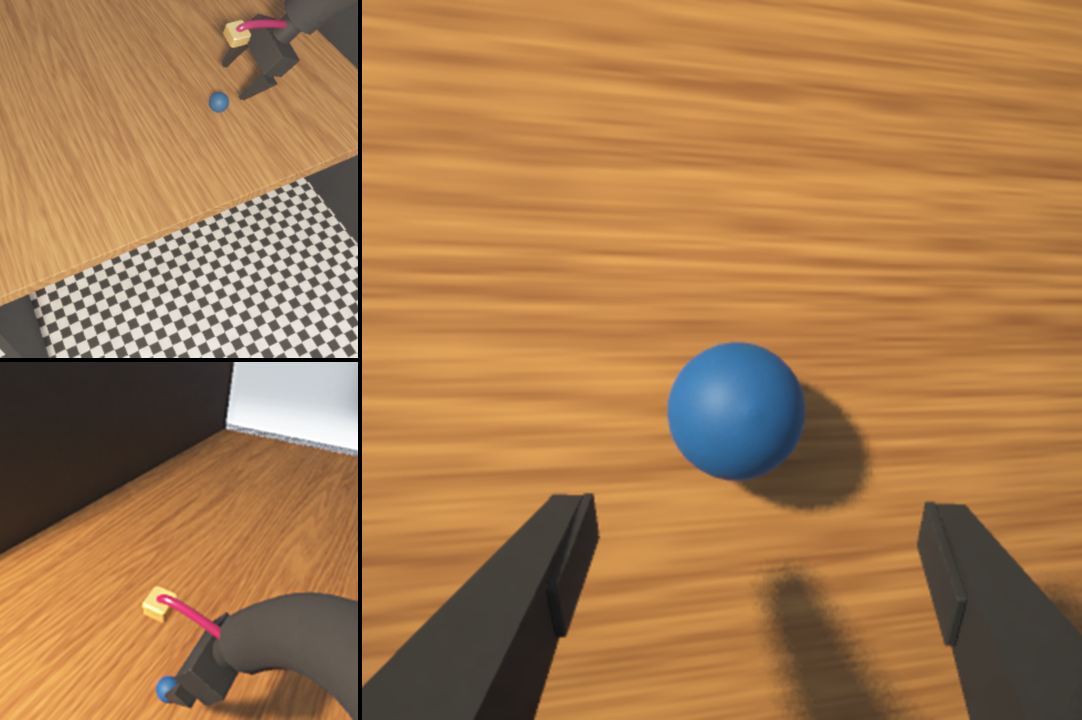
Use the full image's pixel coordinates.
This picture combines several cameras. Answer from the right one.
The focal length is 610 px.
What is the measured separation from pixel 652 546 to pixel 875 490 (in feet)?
0.282

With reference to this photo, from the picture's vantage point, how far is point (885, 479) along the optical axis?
0.232m

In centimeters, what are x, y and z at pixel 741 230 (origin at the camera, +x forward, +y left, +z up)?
(22.8, -0.8, 4.9)

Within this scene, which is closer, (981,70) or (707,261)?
(707,261)

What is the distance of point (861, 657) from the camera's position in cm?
22.6

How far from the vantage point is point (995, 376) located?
24.3 cm

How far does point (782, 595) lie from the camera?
222 millimetres

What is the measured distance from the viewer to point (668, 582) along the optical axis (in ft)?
0.707

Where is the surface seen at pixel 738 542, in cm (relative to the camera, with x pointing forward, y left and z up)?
(22.1, -0.6, -6.6)

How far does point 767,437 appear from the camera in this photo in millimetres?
181

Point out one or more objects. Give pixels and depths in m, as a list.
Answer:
- ball (736, 411): 0.178 m

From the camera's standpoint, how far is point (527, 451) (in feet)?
0.689

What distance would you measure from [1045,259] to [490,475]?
0.233 metres

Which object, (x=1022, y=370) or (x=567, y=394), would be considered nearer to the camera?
(x=567, y=394)

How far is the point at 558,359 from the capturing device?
21.4 centimetres

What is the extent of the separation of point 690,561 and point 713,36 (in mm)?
193

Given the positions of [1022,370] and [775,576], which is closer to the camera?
[775,576]
